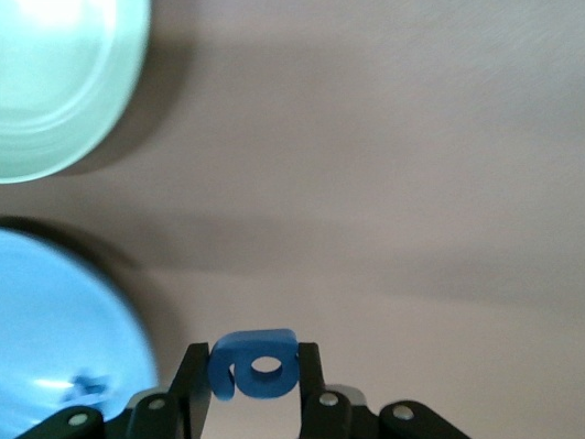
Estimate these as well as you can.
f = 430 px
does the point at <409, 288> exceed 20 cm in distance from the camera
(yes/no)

Yes

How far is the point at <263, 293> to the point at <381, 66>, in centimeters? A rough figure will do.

Approx. 15 cm

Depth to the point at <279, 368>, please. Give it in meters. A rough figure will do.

Approx. 0.15 m

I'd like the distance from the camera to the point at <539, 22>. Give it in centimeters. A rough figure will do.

Approx. 19 cm

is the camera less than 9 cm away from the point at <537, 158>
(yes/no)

No

